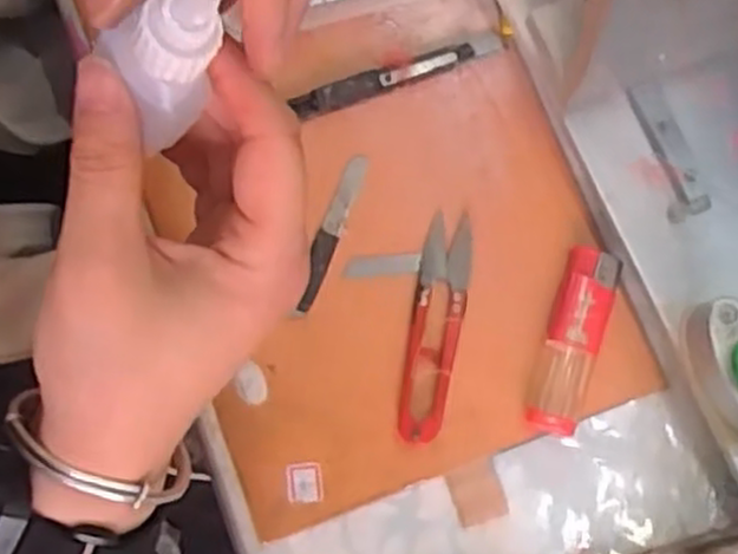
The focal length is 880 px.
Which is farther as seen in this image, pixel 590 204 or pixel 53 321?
pixel 590 204

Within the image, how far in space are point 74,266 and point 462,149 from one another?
0.21m

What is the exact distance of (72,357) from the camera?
0.25 m

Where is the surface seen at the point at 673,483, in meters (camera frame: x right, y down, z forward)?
(0.132, 0.089, 0.381)

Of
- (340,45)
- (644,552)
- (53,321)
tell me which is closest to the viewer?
(53,321)

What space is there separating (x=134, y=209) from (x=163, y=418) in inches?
2.47

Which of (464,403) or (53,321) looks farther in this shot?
(464,403)

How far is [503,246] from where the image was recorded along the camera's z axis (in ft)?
1.29

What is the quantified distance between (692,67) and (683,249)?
8.4cm

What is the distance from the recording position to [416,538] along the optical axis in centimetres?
37.1

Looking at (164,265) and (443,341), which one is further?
(443,341)

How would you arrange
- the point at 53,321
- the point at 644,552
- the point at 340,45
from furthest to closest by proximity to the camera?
the point at 340,45 > the point at 644,552 > the point at 53,321

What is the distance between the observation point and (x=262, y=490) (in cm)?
37.3

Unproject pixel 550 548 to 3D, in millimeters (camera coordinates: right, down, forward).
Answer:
(76, 113, 368)

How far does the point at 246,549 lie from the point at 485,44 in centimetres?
25.3

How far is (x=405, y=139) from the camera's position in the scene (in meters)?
0.41

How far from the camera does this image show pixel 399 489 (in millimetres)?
374

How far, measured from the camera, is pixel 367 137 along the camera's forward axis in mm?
409

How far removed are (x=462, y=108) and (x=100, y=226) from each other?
215 mm

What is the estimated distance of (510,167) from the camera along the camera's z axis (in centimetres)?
40.4

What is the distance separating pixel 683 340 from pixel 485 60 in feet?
0.51

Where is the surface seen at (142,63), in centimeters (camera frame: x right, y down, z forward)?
(-6.0, -5.6, 23.3)

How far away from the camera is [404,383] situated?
379 millimetres
